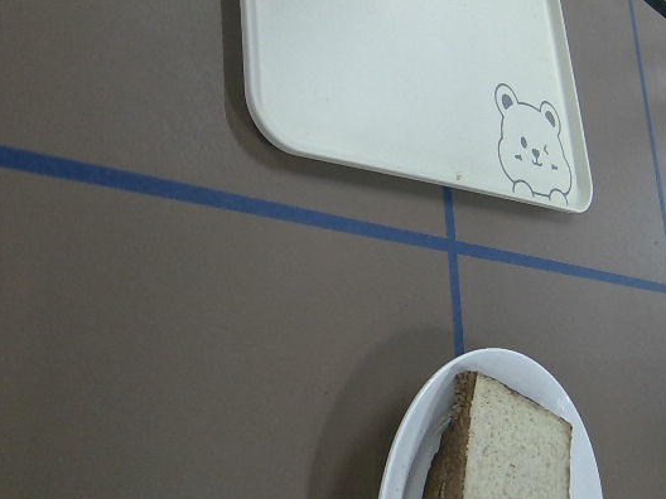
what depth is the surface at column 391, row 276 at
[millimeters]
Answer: 389 millimeters
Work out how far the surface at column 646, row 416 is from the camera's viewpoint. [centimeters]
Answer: 56.3 centimeters
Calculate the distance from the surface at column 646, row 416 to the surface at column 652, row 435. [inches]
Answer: 0.8 inches
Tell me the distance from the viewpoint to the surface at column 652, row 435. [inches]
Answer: 22.2 inches
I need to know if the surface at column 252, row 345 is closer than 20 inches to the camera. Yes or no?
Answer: yes
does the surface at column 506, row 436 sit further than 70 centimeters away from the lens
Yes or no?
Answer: no
